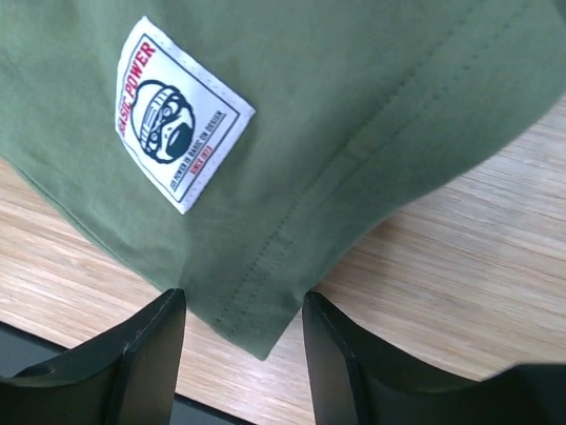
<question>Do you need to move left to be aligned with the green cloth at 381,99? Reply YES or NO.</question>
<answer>NO</answer>
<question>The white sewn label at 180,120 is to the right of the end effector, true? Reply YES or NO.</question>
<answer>NO</answer>
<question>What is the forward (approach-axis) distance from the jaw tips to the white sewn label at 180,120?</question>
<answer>About 1 in along the axis.</answer>
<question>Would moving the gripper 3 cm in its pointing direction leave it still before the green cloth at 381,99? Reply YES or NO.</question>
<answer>NO</answer>
